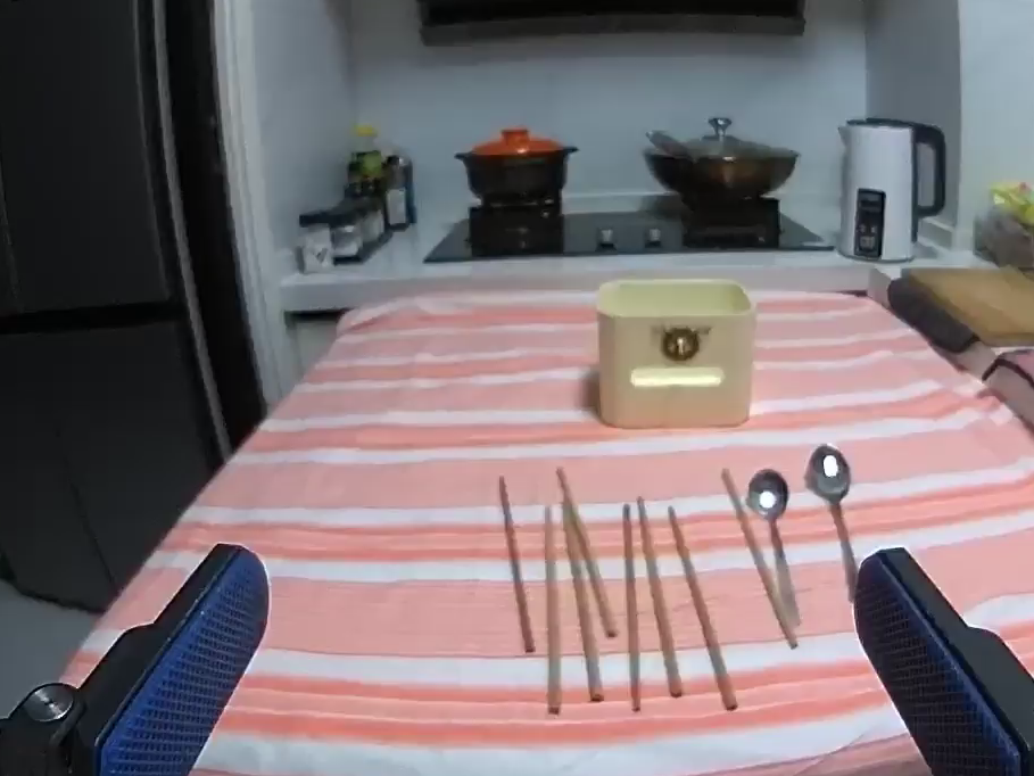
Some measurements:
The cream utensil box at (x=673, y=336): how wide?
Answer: 16.0 cm.
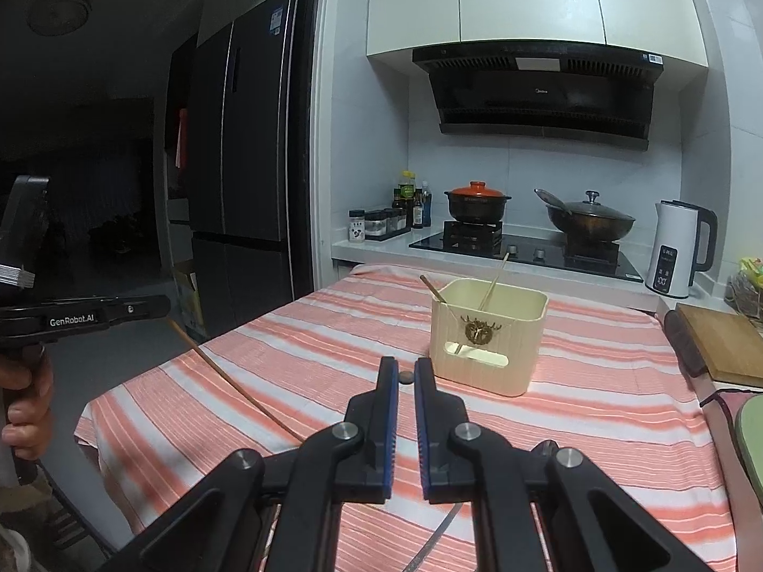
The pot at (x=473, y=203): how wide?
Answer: 20.7 cm.
